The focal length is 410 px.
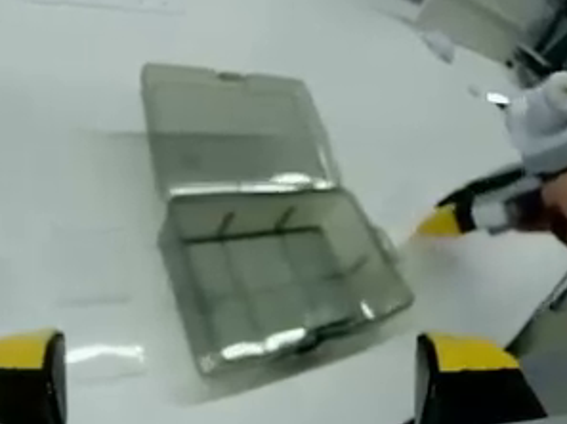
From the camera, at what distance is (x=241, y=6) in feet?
2.144

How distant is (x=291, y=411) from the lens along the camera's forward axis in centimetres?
25.0

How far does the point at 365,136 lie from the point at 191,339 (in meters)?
0.366

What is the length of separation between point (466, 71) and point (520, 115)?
917mm

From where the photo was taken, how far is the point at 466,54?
4.103 ft

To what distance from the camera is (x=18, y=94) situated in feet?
1.016

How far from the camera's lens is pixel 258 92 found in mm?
358

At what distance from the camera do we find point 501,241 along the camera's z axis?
515 mm

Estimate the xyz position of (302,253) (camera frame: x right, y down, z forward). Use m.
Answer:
(0.016, 0.035, 0.344)

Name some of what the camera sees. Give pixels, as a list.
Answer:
- smoky clear box (277, 275)

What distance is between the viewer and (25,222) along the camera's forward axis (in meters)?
0.245

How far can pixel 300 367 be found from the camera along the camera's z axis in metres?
0.275

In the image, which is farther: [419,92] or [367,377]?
[419,92]

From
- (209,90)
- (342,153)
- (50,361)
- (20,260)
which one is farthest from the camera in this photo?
(342,153)

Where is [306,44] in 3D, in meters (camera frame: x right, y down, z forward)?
(0.044, -0.282, 0.650)

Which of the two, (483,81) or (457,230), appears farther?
(483,81)

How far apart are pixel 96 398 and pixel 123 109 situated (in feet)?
0.876

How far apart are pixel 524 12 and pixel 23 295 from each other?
1.804 meters
